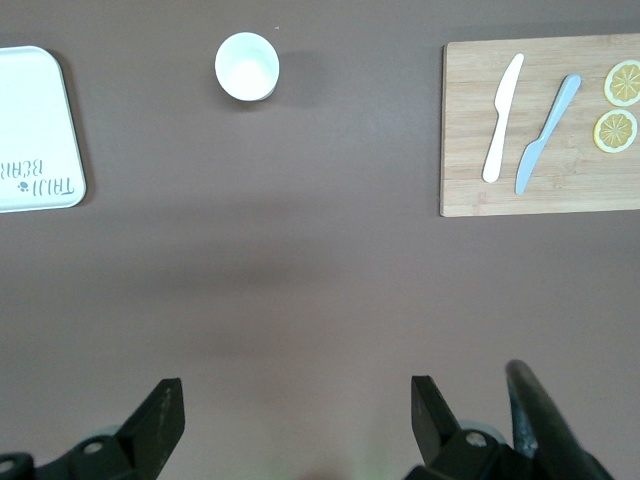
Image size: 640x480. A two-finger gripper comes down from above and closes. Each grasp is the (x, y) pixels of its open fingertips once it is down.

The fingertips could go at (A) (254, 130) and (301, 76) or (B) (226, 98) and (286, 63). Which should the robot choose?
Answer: B

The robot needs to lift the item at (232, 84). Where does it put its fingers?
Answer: [[230, 99], [280, 52]]

